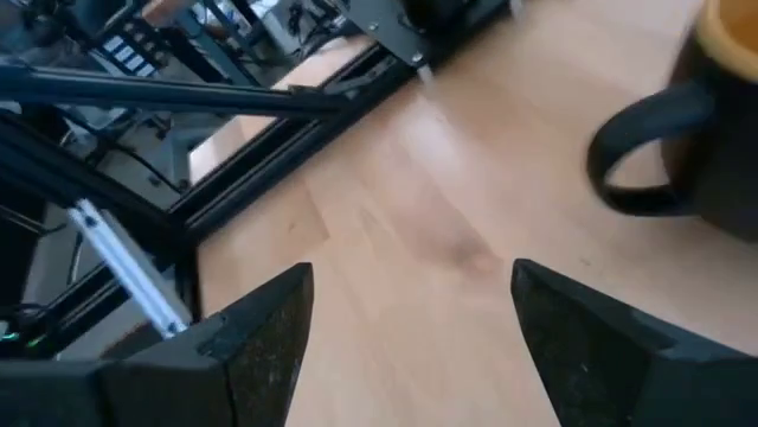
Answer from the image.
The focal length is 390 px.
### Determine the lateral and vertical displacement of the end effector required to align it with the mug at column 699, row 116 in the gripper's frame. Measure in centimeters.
right 10.9 centimeters, up 4.0 centimeters

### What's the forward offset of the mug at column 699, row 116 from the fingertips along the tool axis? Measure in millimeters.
50 millimeters

